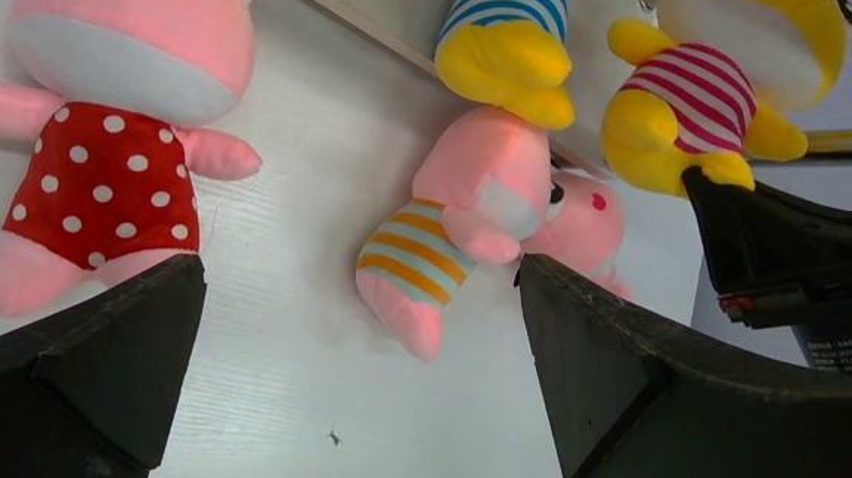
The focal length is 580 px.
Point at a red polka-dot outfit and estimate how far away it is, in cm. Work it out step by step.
Location: (105, 194)
Opposite edges: (90, 269), (141, 116)
Size in pixels = sqrt((141 - 90)^2 + (269 - 116)^2) = 161 px
Real size: about 7.5 cm
Distance = focal length * real size / size in pixels = 580 * 7.5 / 161 = 27.0 cm
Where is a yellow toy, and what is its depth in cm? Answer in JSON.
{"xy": [744, 50], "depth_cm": 35.4}
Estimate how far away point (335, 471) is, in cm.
41.5
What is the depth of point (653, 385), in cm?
7.9
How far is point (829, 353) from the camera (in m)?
0.315
